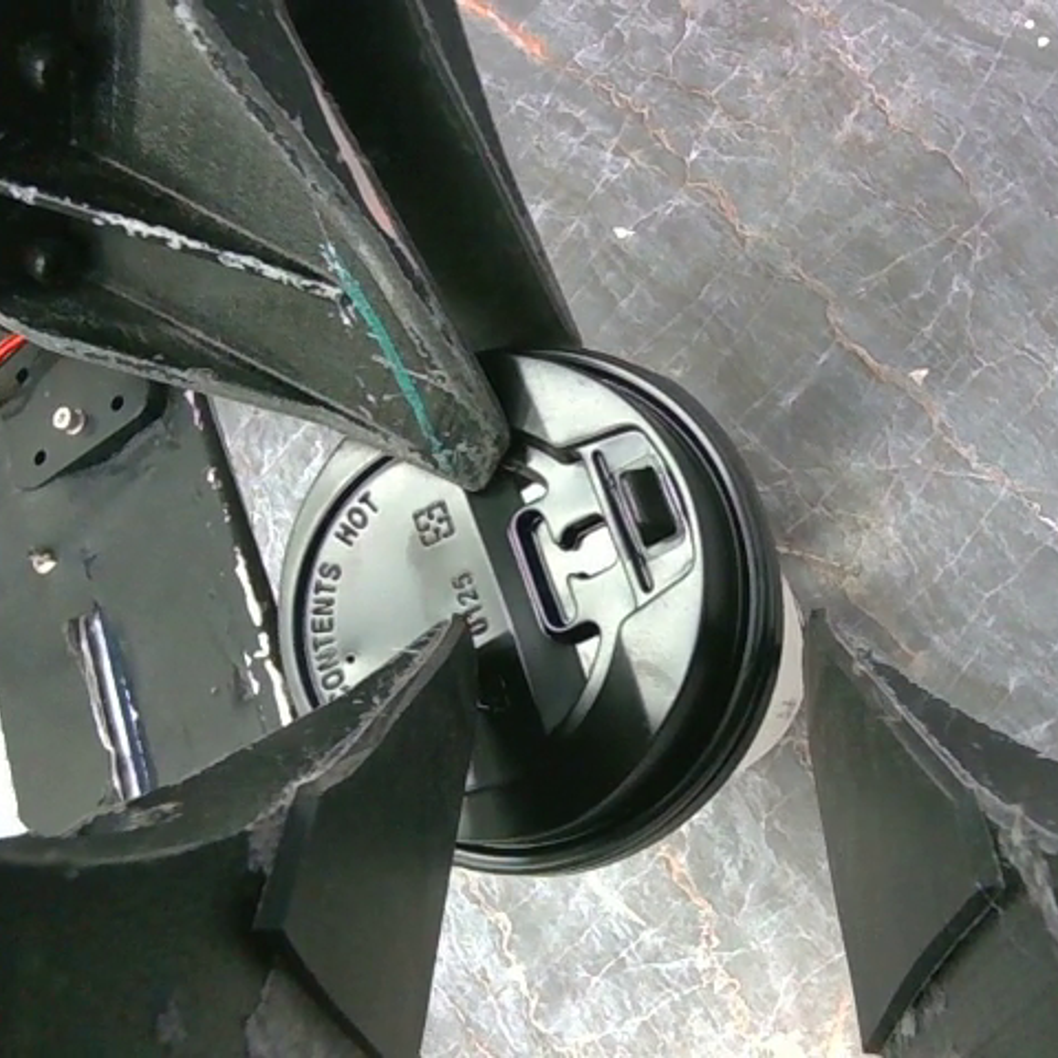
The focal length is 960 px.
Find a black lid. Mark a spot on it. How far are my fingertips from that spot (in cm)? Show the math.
Where the fingertips would meet: pixel (639, 639), depth ≈ 15.0 cm
Black lid: pixel (598, 560), depth ≈ 14.8 cm
Forward = object depth − fingertip depth = 14.8 − 15.0 = -0.2 cm
Right of the fingertips ≈ -0.6 cm
Down from the fingertips ≈ -1.2 cm
Distance = √(forward² + right² + down²) = √((-0.2)² + (-0.6)² + (-1.2)²) = 1.4 cm
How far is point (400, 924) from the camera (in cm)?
10.2
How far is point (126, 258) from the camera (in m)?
0.147
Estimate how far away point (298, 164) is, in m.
0.128
